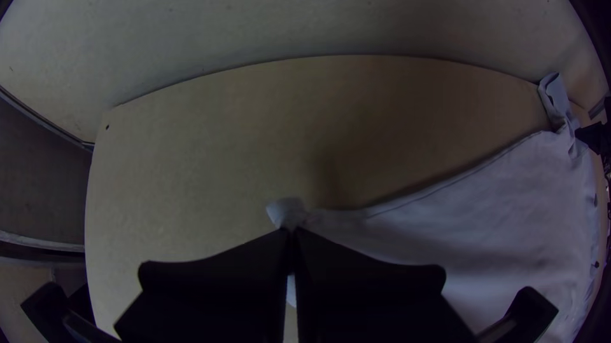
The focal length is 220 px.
How far from the point at column 191, row 225 is the point at column 322, row 138? [millimetres] Digits only.
122
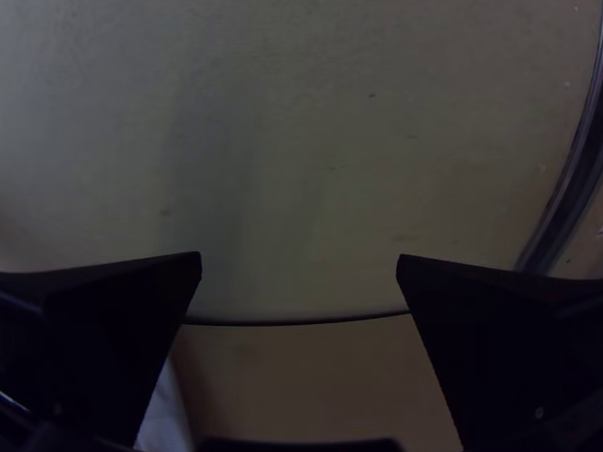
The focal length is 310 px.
How far from the point at column 151, row 427 is the point at column 431, row 20? [millimetres] Digits only.
497
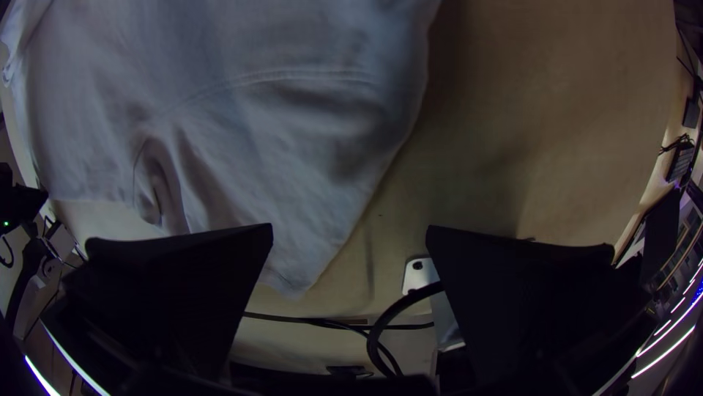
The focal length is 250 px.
How far from the point at column 471, row 182 is the point at column 250, row 270? [millimetres] Digits only.
124
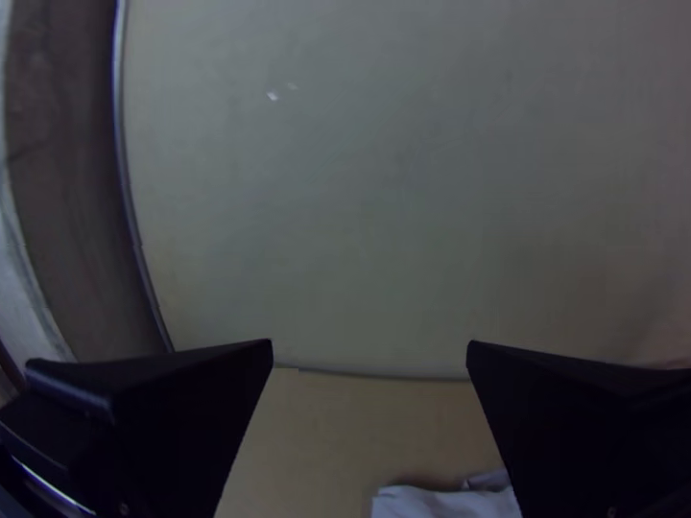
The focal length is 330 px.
How far from the point at column 589, row 93 is the point at column 241, row 473? [millimetres] Digits only.
767
